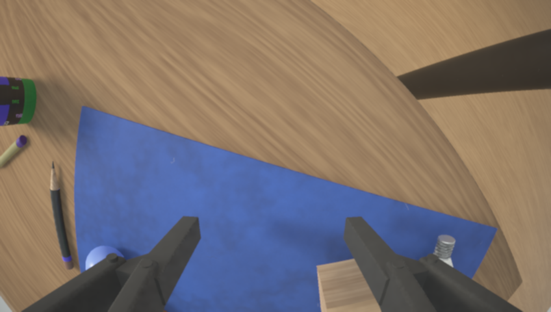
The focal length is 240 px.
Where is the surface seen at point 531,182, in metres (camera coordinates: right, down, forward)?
(1.775, 0.187, 0.954)

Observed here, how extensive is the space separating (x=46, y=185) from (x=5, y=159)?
0.273 feet

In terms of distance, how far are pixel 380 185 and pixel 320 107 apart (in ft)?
0.206

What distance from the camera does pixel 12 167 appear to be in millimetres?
149

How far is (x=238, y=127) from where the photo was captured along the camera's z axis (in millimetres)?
139

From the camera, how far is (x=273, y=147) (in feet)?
0.460

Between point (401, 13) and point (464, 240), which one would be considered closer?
point (464, 240)

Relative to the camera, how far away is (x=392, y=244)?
0.145 m

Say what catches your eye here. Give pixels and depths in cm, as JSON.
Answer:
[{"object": "pen", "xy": [60, 220], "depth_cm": 14.6}, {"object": "block", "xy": [344, 289], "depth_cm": 11.9}]

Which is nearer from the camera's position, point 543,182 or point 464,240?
point 464,240

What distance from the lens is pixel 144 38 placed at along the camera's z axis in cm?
13.1

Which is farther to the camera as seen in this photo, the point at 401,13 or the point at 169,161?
the point at 401,13

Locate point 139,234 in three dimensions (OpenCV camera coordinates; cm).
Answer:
(-10.0, 5.7, 14.9)

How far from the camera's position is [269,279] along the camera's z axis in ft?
0.496

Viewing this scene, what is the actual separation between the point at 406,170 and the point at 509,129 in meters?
1.510

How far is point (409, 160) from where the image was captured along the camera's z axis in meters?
0.139

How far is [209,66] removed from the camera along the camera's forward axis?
0.134 metres

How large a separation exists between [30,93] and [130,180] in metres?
0.145
